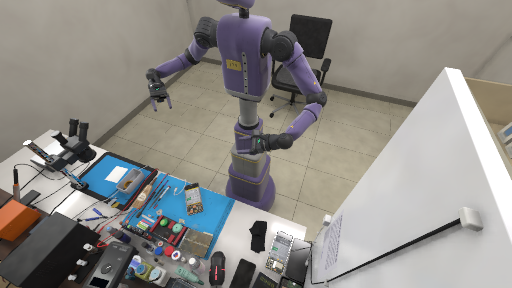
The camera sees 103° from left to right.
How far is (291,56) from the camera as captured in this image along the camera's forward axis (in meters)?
0.755

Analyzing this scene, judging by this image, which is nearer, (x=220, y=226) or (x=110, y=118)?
(x=220, y=226)

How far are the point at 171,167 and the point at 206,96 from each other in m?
1.178

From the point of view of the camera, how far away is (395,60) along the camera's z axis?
2411 millimetres

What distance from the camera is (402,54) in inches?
92.26

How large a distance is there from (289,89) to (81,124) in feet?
5.749

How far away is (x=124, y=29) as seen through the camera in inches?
84.34

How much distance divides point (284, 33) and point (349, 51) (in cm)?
219.5

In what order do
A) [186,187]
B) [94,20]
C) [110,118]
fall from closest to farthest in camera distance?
[186,187] → [94,20] → [110,118]

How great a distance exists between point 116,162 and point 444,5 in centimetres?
300.9

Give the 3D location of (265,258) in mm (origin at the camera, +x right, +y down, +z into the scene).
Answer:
(39, 475, 860)

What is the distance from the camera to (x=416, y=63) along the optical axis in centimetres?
235.5

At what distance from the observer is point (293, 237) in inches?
36.01

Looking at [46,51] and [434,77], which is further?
[434,77]

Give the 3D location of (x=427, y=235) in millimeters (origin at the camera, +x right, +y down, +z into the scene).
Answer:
(169, 90, 204)

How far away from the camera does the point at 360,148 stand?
7.405ft

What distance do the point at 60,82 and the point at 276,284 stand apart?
2.251 m

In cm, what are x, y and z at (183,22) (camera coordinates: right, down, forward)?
(-101.3, -169.8, 289.6)

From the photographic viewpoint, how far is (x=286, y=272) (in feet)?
2.668

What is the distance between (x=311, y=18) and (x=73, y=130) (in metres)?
2.194

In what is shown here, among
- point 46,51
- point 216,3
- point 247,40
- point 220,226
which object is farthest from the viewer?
point 216,3

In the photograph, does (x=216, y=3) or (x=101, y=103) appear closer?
(x=101, y=103)

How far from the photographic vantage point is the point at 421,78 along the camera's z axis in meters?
2.444
